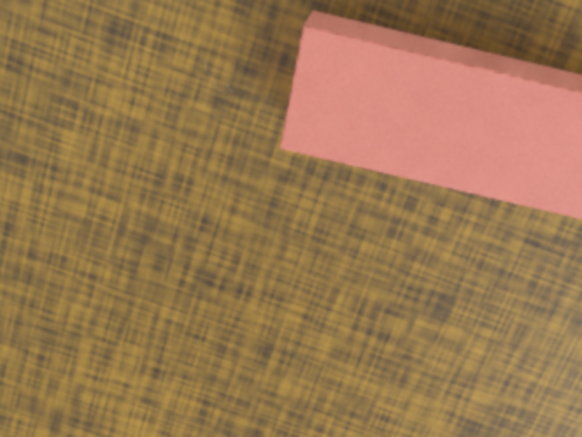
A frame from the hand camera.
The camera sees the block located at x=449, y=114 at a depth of 274 mm.
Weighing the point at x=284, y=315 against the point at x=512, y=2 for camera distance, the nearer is the point at x=512, y=2.
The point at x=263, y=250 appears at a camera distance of 322 mm.
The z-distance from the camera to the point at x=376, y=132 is 279 mm.
